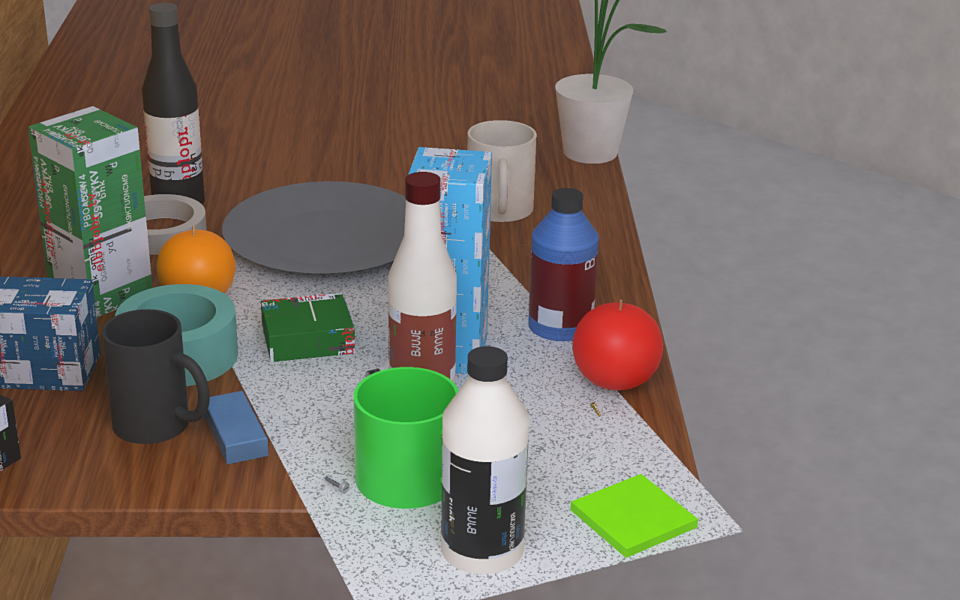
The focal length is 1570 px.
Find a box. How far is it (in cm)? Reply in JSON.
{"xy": [92, 203], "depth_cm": 151.3}
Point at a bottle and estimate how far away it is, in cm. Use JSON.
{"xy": [171, 112], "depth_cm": 172.0}
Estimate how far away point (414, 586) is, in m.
1.22
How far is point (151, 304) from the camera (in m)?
1.51
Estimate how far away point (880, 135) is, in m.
4.16
